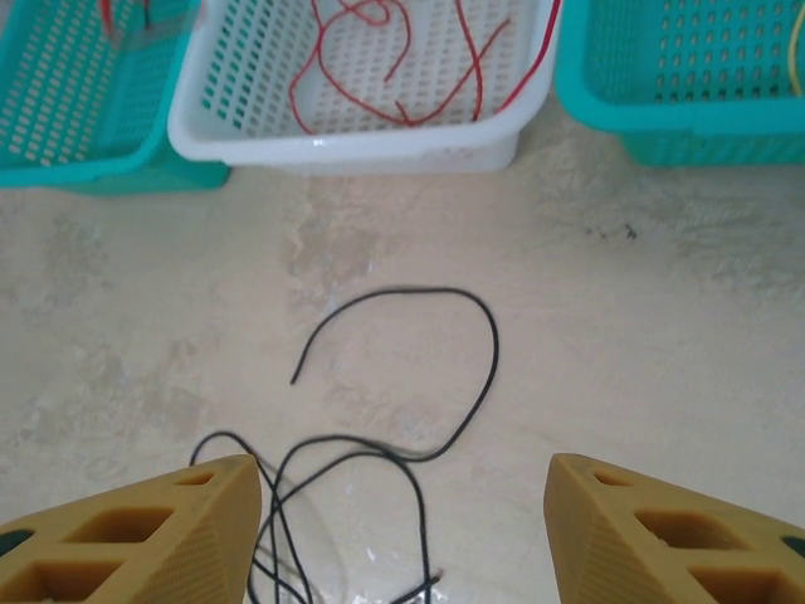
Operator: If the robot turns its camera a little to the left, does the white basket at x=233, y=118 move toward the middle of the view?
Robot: yes
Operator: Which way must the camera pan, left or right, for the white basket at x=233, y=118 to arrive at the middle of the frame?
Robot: left
